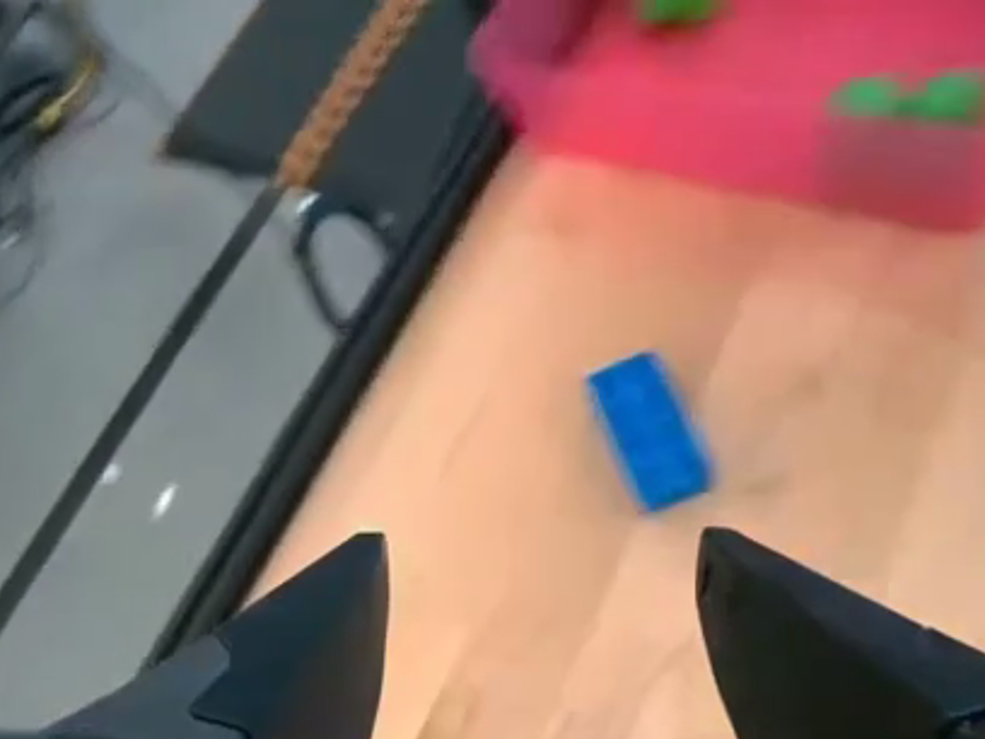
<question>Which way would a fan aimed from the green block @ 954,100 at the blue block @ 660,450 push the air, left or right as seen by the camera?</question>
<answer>left</answer>
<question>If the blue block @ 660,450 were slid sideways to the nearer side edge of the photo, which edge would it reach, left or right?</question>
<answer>right</answer>
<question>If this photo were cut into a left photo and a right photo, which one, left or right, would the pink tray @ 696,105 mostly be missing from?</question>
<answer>left</answer>
